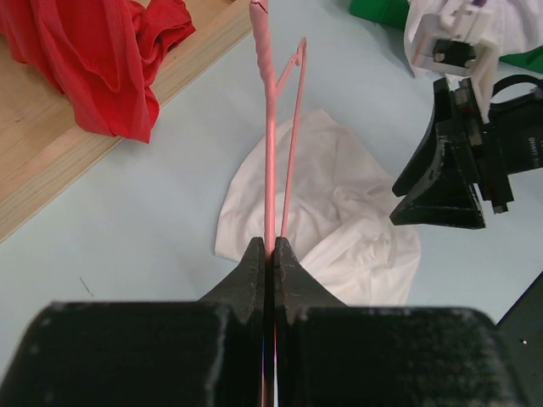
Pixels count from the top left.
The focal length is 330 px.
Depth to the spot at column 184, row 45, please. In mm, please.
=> Around 398 millimetres.
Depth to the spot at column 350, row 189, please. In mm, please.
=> Around 414 millimetres.
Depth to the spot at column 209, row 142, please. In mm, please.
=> Around 413 millimetres.
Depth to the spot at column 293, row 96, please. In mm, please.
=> Around 454 millimetres.
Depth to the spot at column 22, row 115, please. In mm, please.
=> Around 392 millimetres.
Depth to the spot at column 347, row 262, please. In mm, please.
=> Around 339 millimetres.
